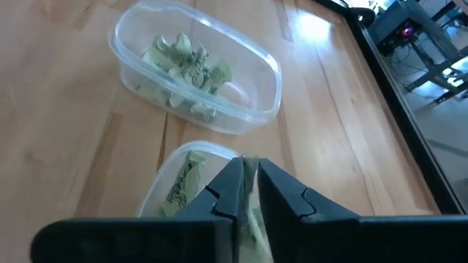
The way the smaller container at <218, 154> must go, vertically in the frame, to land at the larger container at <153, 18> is up.
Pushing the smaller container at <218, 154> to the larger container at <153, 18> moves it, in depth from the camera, farther
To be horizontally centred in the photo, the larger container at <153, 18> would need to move right.
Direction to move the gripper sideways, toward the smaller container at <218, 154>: left.
